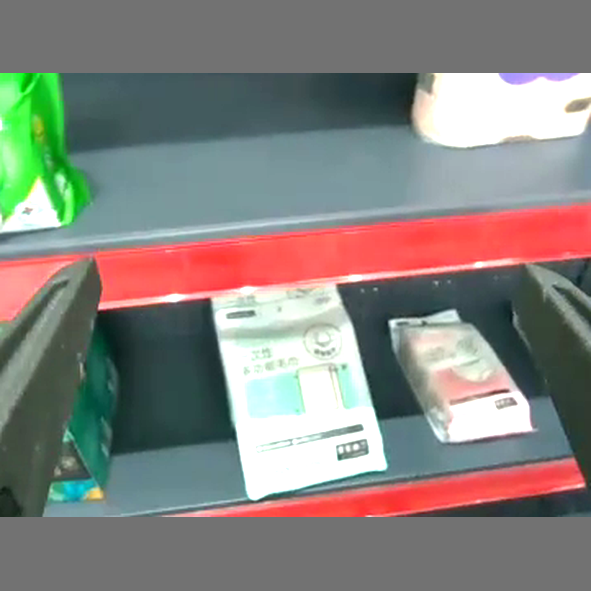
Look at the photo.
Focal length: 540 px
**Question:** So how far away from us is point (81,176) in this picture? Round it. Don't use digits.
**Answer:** Forty centimetres

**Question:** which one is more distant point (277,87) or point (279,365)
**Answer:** Point (279,365)

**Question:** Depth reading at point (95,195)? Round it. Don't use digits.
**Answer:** Forty-one centimetres

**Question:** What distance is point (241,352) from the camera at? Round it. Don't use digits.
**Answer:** Sixty-eight centimetres

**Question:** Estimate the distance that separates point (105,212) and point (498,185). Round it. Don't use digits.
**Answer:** Twenty-nine centimetres

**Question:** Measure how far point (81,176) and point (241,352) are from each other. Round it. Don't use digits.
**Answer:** Thirty-four centimetres

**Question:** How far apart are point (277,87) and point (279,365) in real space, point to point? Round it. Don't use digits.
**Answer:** Thirty-four centimetres

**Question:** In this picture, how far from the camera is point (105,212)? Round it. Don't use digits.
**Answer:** Thirty-nine centimetres

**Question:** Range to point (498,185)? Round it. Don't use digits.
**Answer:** Forty-one centimetres

